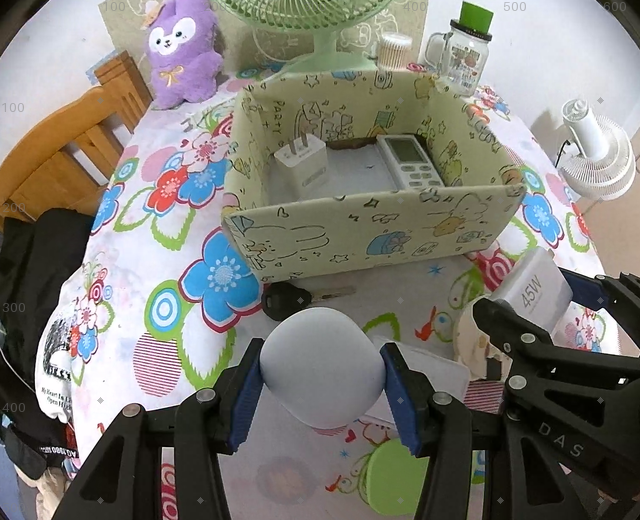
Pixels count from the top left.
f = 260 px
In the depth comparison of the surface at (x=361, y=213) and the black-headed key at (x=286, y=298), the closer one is the surface at (x=361, y=213).
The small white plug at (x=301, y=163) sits 20.2 centimeters from the camera.
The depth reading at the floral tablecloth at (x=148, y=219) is 24.9 centimeters.
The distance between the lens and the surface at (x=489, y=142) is 15.6 centimeters.
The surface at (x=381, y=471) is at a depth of 14.1 centimeters.
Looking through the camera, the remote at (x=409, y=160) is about 23.1 centimeters away.
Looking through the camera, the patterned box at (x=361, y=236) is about 15.4 centimeters away.
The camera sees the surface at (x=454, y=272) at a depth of 21.1 centimeters.
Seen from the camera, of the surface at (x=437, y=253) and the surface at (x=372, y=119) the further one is the surface at (x=372, y=119).
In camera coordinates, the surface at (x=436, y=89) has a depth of 19.7 centimeters.
